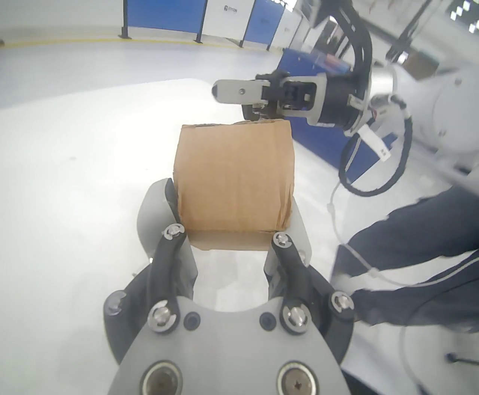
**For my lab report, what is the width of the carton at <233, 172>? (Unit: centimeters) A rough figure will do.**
~8 centimeters

